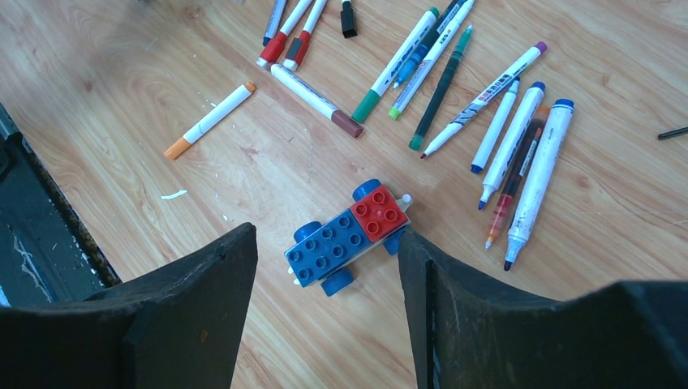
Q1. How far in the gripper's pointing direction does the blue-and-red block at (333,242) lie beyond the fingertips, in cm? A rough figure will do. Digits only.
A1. 6

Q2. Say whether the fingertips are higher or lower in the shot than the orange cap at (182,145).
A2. lower

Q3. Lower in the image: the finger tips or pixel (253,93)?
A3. the finger tips

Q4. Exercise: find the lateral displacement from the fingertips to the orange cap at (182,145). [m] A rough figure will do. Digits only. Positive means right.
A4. -0.16

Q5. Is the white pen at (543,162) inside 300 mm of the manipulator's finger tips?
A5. yes

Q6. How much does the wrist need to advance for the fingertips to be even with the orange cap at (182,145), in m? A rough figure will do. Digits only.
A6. 0.19

